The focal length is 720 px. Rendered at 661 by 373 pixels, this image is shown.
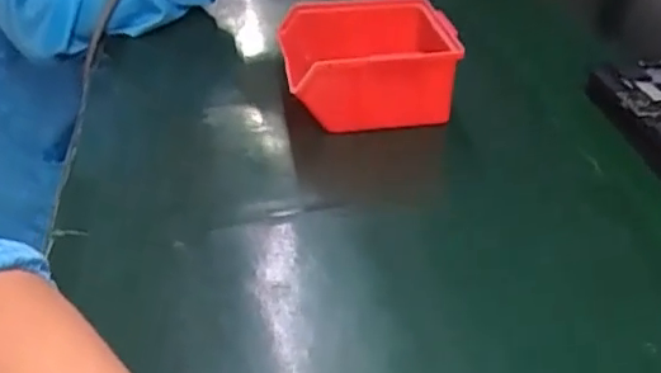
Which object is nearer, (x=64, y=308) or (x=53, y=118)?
(x=64, y=308)

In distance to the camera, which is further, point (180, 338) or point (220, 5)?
point (220, 5)

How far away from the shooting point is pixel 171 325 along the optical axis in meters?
0.410

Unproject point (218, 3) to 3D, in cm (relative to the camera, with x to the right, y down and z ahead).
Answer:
(-11.7, -19.2, 75.6)

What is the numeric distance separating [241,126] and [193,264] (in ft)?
0.603

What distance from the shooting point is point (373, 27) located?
2.066 feet

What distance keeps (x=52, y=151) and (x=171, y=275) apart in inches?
19.75

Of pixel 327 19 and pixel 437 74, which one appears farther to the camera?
pixel 327 19

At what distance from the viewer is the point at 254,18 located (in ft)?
2.434

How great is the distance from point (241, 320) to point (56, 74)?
0.530m

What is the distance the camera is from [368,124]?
56.7 centimetres

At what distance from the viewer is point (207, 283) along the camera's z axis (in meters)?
0.437

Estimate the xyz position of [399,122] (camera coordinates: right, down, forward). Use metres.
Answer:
(0.054, -0.051, 0.571)

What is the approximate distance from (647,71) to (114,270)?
0.456 m

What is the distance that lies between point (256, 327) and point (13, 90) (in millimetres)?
609

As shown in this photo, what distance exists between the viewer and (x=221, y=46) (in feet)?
2.496

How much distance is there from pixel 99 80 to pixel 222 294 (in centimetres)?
34.4

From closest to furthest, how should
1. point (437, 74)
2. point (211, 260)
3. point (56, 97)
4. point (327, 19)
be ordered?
point (211, 260) → point (437, 74) → point (327, 19) → point (56, 97)

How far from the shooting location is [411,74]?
21.02 inches

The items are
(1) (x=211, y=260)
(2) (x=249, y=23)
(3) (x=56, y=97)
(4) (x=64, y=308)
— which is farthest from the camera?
(3) (x=56, y=97)

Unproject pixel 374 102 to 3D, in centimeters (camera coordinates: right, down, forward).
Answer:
(3.4, -6.4, 54.8)

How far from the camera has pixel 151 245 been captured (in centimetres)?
47.7

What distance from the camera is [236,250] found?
1.480ft
